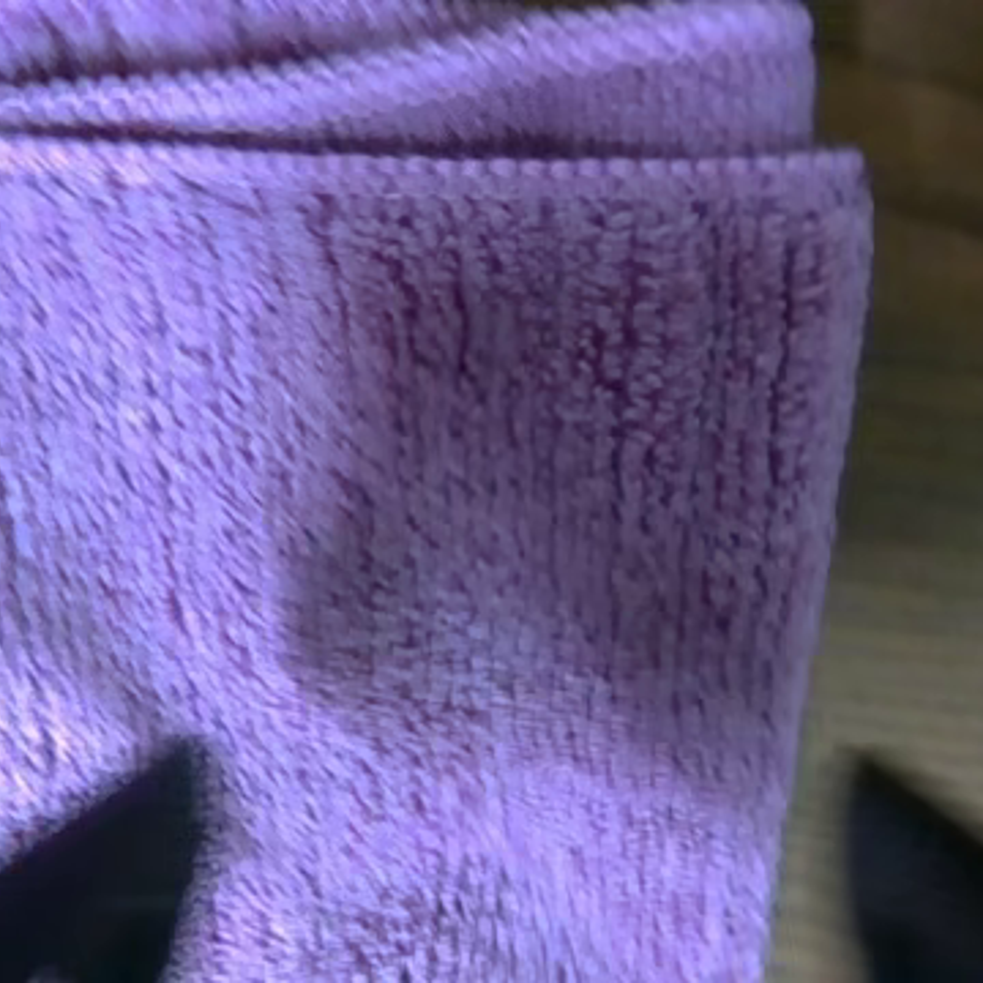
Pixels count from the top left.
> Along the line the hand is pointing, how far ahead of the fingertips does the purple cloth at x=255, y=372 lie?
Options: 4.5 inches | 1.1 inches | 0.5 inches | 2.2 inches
1.1 inches
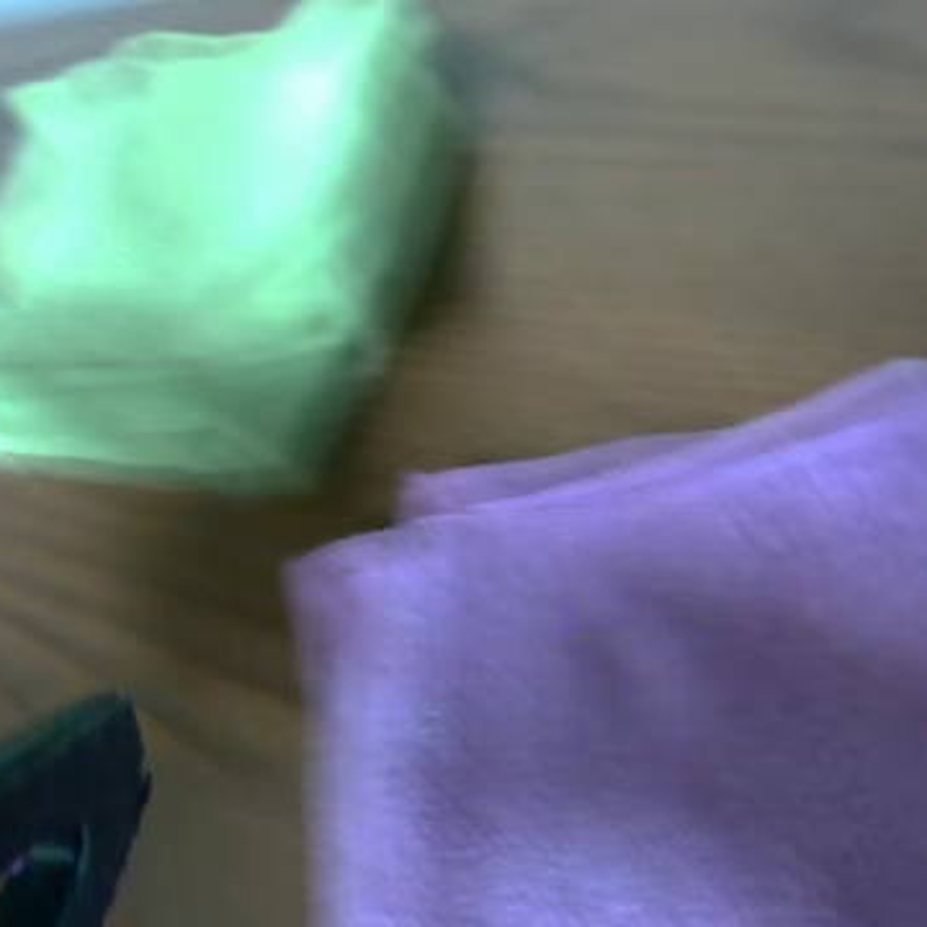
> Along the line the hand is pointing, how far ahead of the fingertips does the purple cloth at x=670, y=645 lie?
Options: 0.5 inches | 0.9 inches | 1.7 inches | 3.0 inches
3.0 inches
